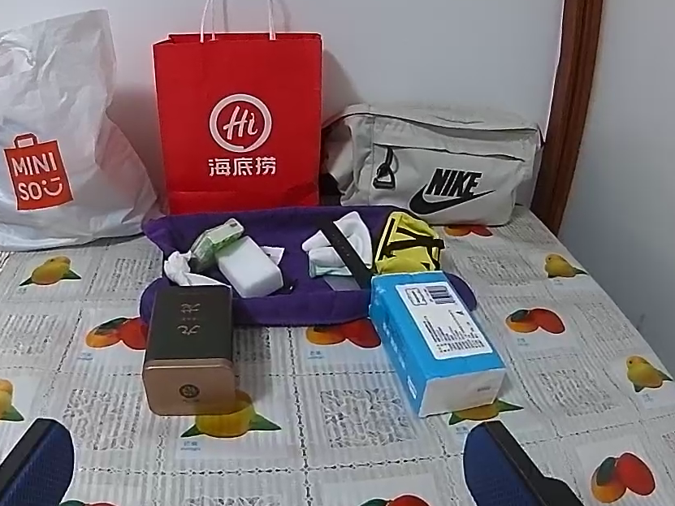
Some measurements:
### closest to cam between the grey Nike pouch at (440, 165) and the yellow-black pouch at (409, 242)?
The yellow-black pouch, I think.

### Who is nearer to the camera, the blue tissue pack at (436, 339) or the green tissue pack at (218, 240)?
The closer one is the blue tissue pack.

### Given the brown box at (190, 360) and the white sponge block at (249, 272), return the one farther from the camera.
The white sponge block is the more distant one.

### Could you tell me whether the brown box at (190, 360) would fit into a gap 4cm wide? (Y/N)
N

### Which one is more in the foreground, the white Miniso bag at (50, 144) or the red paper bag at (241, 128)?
The white Miniso bag sits closer.

